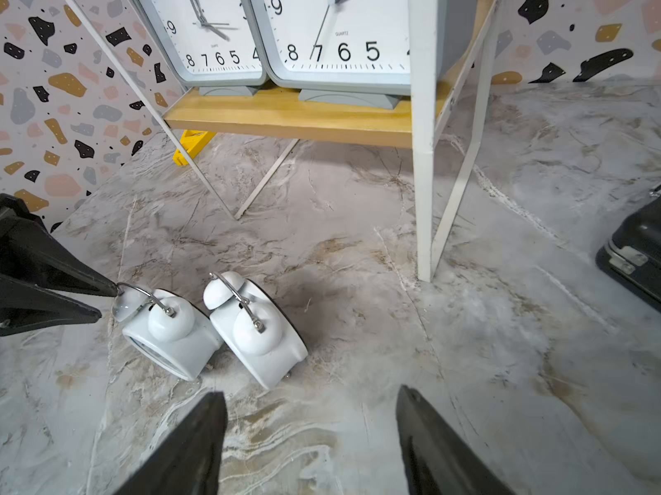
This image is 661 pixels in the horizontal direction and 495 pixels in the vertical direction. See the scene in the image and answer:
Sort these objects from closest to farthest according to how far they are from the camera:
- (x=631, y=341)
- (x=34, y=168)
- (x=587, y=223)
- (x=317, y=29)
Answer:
1. (x=317, y=29)
2. (x=631, y=341)
3. (x=587, y=223)
4. (x=34, y=168)

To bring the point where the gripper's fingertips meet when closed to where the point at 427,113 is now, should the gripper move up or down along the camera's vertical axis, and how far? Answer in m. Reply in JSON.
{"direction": "up", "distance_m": 0.116}

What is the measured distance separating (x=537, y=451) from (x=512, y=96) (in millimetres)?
407

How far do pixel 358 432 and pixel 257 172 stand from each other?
0.39 m

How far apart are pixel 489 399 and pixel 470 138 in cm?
30.0

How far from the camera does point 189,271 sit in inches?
14.99

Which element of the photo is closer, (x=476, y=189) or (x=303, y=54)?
(x=303, y=54)

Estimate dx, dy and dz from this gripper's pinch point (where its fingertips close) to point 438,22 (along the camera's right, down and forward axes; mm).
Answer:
(51, -139, 25)

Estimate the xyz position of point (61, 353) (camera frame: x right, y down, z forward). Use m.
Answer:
(-0.372, 0.137, 0.357)

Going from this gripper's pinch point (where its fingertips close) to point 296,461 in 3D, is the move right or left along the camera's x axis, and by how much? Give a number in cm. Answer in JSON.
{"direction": "left", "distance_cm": 2.3}

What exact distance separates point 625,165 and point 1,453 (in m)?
0.75

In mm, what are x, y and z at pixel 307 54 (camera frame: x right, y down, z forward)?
(-18, -136, 208)

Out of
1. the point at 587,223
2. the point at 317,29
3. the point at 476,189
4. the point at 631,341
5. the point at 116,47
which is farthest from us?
the point at 116,47

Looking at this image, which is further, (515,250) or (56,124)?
(56,124)

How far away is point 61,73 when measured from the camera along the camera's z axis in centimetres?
55.6

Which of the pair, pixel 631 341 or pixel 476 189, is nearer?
pixel 631 341

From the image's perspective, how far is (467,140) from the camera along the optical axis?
0.38 m

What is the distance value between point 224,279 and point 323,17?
0.625 ft

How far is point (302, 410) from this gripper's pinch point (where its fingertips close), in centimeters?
17.8

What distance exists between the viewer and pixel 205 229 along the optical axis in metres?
0.42

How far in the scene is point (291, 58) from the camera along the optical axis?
0.713ft

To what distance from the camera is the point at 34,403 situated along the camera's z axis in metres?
0.32

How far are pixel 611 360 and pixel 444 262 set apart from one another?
133 millimetres

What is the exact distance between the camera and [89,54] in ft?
1.93

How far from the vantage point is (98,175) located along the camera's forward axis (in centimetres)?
65.2

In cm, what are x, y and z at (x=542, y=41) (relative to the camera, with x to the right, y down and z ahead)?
(29.4, -26.8, 40.7)

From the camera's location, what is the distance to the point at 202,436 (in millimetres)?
76
